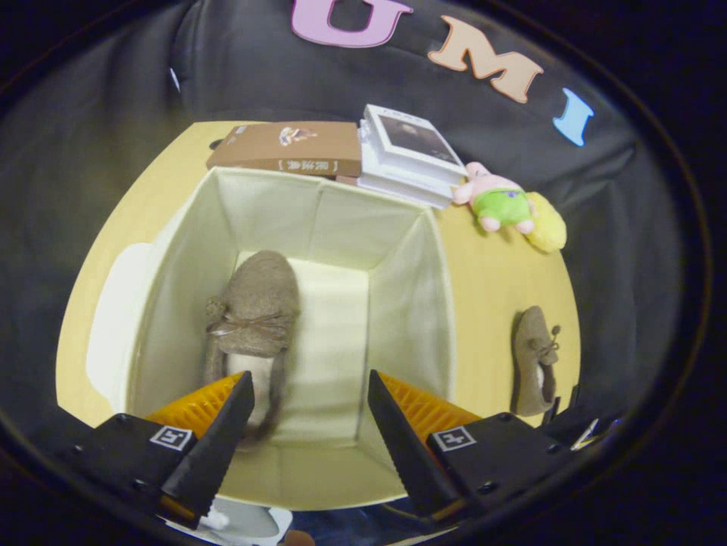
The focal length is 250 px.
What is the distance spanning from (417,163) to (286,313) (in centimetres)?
34.7

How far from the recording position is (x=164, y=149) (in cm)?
39.4

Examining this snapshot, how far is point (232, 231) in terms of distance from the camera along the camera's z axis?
260 mm

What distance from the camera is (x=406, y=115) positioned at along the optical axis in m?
0.510

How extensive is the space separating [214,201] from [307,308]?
0.179m

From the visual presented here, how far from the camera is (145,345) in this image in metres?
0.101

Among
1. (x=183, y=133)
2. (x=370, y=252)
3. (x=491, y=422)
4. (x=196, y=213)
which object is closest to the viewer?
(x=491, y=422)

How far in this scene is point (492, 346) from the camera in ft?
1.183

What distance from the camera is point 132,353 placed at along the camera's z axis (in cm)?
8.7

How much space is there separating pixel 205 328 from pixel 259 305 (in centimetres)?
6.4

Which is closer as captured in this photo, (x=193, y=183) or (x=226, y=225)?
(x=226, y=225)

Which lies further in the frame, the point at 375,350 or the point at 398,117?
the point at 398,117

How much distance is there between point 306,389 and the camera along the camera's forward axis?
246 millimetres

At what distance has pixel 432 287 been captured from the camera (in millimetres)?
189

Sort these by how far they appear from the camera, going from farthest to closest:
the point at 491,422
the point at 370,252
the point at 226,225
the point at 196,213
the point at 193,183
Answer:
the point at 193,183 > the point at 370,252 > the point at 226,225 > the point at 196,213 > the point at 491,422

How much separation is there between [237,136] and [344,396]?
55.4cm

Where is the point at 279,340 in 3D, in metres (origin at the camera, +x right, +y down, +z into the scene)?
(-0.073, 0.069, 0.205)

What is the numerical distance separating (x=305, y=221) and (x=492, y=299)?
14.09 inches

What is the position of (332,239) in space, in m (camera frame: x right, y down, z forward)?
(-0.034, -0.044, 0.276)

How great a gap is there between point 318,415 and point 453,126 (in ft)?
2.899

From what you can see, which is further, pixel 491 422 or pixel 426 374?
pixel 426 374

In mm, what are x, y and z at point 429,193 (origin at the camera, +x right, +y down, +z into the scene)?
(115, -153, 394)

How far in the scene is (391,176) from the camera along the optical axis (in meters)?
0.376
